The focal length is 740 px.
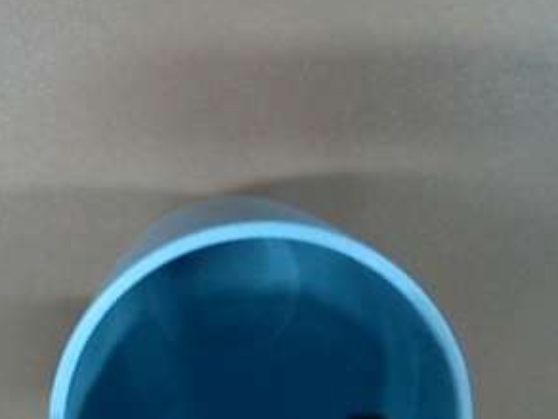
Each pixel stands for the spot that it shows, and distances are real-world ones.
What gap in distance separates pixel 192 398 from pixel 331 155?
0.08 meters

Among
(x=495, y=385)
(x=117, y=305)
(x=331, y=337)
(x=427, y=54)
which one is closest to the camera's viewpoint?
(x=117, y=305)

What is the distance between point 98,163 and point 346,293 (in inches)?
3.27

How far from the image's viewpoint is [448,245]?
242mm

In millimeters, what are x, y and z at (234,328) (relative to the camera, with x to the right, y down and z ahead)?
(-14, 36, 230)

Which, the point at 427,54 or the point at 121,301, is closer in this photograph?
the point at 121,301

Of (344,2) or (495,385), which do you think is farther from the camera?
(495,385)

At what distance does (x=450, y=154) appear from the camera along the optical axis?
237 mm

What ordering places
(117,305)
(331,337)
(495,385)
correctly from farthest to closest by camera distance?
(495,385) > (331,337) > (117,305)

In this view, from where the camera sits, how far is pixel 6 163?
21.6 centimetres

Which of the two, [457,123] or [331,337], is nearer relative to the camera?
[331,337]

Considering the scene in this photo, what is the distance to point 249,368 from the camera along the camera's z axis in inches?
8.84

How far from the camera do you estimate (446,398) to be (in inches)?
5.86

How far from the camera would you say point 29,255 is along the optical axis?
0.22m

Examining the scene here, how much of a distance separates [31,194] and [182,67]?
0.197ft

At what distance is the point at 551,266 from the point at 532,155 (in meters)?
0.04

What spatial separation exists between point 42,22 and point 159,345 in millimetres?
103

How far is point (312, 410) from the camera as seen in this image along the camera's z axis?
0.20 metres

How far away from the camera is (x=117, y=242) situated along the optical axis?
225 mm

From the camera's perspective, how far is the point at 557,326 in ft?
0.82

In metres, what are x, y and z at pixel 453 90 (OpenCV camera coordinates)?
(0.053, -0.037, 0.234)

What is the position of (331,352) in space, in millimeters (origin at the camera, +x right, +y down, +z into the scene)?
(14, 39, 207)

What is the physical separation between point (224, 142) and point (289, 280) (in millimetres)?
46
